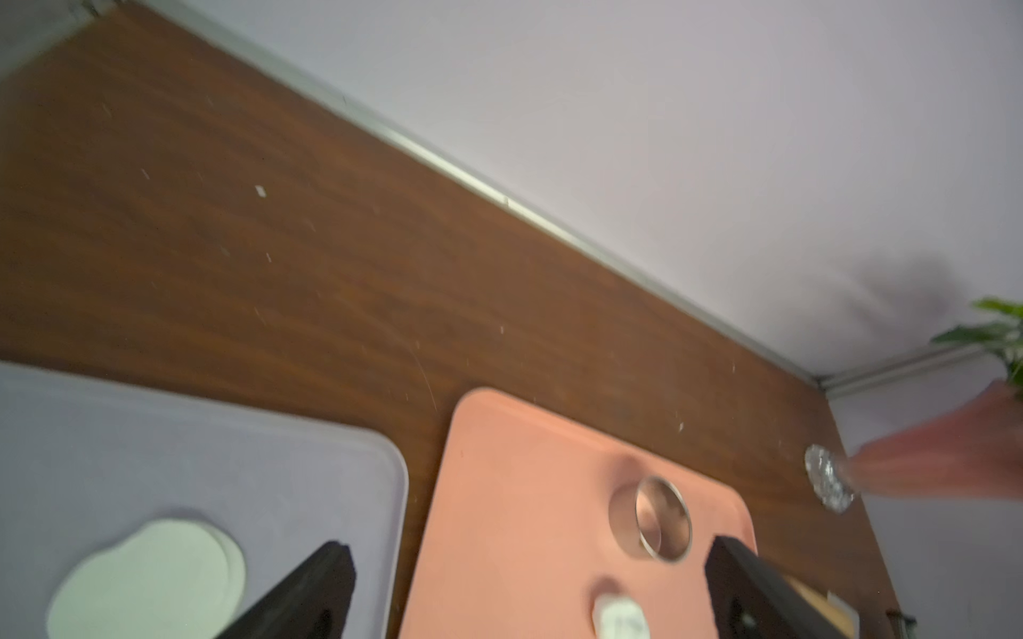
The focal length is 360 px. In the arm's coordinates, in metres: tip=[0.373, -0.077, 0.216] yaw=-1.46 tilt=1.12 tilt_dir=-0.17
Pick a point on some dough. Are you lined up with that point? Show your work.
Dough: at (161, 587)
Where the gripper would land if lowered straight down: (359, 565)
Gap right in the picture: about -0.101 m
Gap up in the picture: about -0.011 m
Picture right, in the arm's axes = (cos(yaw), sin(yaw)) = (cos(-1.46), sin(-1.46)) = (0.111, -0.994)
Picture up, in the arm's axes = (-sin(yaw), cos(yaw)) = (0.994, 0.111)
Move = gap right * picture right + gap up * picture up = -0.101 * (0.111, -0.994) + (-0.011) * (0.994, 0.111) = (-0.022, 0.099) m
New position = tip + move = (0.373, -0.077) + (-0.022, 0.099) = (0.351, 0.022) m
Length of the move = sqrt((-0.022)^2 + 0.099^2) = 0.101 m
Lined up (within 0.02 m)? 0.101 >= 0.02, so no
